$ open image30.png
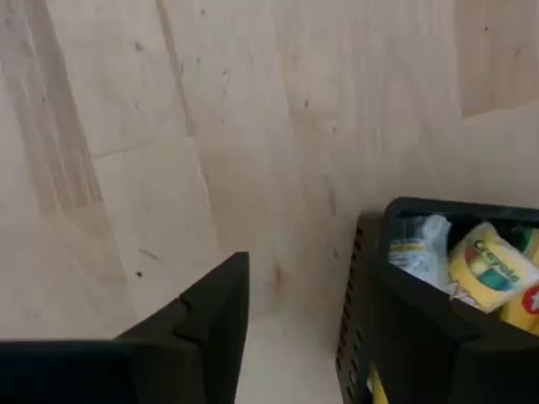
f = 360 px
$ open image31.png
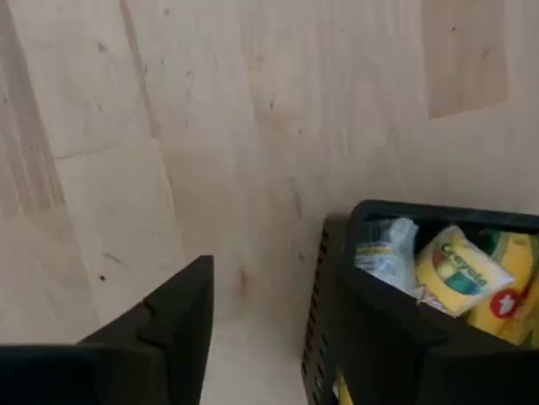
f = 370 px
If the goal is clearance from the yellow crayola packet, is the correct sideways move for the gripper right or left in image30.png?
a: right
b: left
b: left
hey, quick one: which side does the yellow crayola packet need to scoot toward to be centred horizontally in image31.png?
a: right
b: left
b: left
